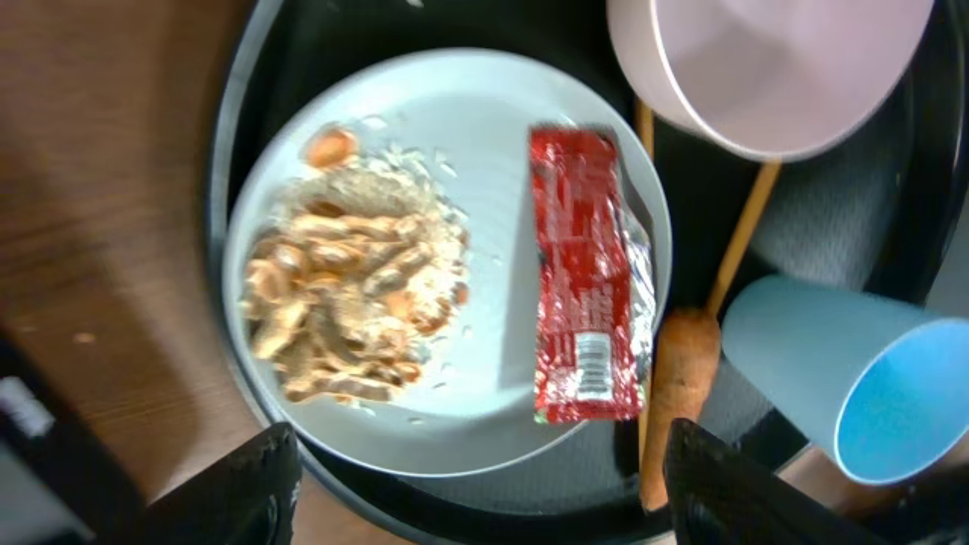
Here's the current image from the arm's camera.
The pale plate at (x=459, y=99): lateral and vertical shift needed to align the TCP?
1.0 cm left, then 4.9 cm up.

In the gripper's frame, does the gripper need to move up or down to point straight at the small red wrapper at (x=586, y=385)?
Down.

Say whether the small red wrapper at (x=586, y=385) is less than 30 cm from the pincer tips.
Yes.

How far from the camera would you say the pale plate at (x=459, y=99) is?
About 19.4 cm.

